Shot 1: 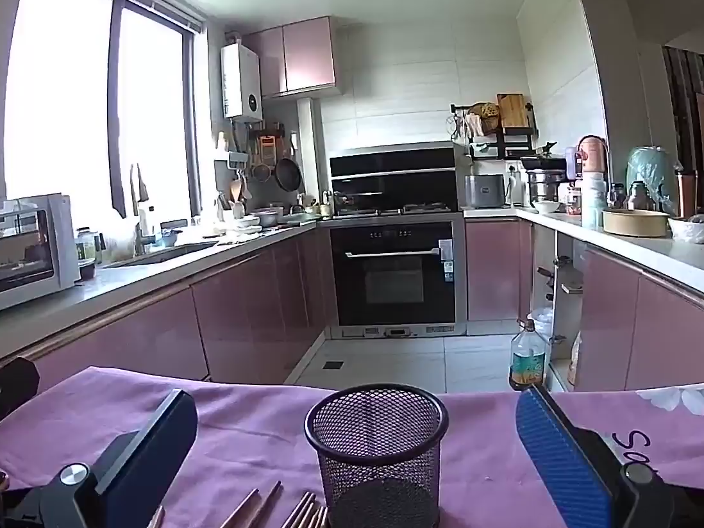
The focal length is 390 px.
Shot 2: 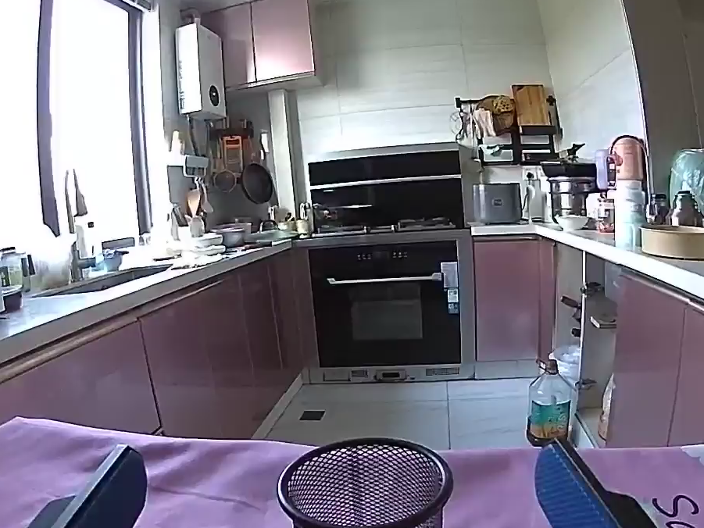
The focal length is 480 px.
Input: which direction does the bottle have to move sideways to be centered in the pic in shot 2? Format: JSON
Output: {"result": "left"}
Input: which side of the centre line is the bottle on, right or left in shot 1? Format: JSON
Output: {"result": "right"}
